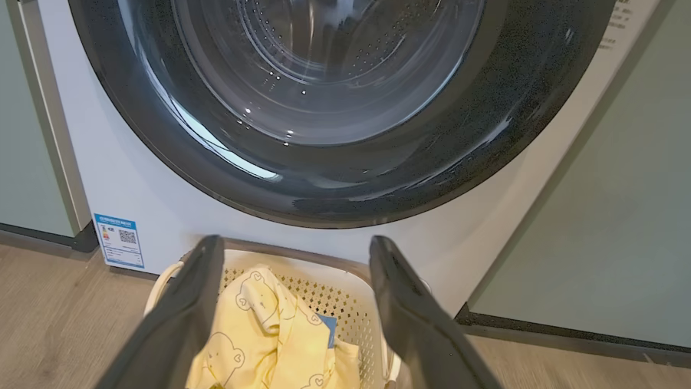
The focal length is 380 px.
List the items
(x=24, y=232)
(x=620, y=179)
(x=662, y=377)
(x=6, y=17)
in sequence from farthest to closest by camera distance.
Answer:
1. (x=662, y=377)
2. (x=24, y=232)
3. (x=620, y=179)
4. (x=6, y=17)

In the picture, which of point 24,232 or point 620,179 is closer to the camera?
point 620,179

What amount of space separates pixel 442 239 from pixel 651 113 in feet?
0.869

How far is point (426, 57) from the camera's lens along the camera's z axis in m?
0.390

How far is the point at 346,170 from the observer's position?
0.443 m

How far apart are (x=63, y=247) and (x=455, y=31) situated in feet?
2.473

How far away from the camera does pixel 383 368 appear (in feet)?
1.477

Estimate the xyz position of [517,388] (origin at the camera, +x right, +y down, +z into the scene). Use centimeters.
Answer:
(27.7, 31.7, 64.5)

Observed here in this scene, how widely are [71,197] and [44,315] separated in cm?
20.9

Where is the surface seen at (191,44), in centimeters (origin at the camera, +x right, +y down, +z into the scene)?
(-16.7, -16.3, 39.0)

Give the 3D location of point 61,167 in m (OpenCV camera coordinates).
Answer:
(-0.407, -0.038, 0.490)

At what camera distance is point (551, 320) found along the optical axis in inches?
25.52

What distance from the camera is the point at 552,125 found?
0.431 m

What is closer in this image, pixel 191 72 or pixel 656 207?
pixel 191 72

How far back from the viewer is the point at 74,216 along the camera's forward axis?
1.806ft

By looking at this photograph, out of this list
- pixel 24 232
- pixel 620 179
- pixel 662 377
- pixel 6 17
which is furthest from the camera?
pixel 662 377

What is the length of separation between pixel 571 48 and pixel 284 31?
0.868 feet

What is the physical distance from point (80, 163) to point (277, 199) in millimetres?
289

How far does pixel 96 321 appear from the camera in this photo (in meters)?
0.563

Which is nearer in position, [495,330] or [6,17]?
[6,17]

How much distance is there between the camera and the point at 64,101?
0.421 m

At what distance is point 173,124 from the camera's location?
0.409 m

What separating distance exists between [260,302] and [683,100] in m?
0.517
